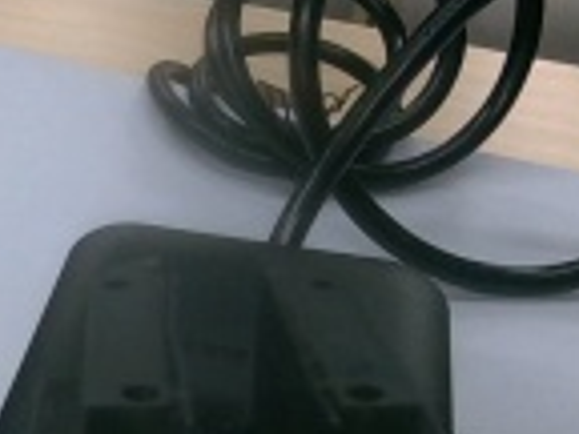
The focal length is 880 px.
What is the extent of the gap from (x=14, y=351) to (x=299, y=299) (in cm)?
10.5

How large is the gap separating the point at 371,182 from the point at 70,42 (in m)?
0.150

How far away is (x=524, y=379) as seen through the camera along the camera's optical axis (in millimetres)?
208

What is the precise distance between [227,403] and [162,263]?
0.029 meters

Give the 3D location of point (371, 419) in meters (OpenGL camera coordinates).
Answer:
(0.007, -0.018, -0.080)

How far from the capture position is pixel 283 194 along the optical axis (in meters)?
0.248

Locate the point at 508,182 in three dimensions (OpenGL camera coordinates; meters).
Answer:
(0.060, 0.009, -0.263)

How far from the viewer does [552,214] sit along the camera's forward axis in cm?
25.5

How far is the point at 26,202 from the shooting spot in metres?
0.234

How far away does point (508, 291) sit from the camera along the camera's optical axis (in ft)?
0.742

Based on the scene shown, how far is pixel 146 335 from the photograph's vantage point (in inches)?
3.64

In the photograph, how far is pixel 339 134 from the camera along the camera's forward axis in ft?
0.672

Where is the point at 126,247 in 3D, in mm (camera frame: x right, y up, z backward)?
(-25, -5, -131)

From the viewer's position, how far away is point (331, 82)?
293mm

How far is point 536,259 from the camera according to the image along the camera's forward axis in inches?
9.45
